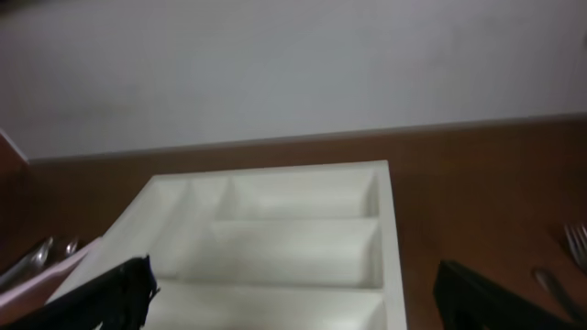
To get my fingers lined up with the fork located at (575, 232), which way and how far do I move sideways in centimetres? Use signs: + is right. 33.8
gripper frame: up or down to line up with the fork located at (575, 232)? down
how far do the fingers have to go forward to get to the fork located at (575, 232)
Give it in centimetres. 21.8
